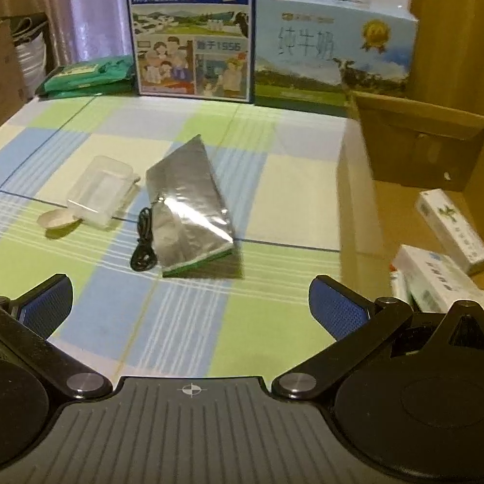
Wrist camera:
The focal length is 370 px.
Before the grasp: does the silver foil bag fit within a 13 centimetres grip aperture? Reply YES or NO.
YES
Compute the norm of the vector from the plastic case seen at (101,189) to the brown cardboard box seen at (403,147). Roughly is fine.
41 centimetres
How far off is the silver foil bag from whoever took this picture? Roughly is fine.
38 centimetres
